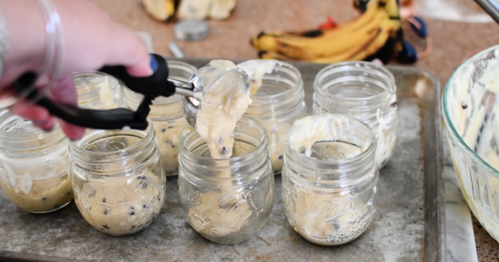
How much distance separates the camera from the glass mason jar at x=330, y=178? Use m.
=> About 0.585 m
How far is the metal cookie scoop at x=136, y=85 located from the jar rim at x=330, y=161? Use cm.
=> About 15.4 cm
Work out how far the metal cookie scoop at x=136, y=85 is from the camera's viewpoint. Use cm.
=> About 53.2 cm
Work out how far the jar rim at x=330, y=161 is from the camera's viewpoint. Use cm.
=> About 57.7 cm
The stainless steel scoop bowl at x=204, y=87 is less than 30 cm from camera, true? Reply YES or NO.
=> NO
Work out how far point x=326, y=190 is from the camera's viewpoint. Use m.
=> About 0.588 m
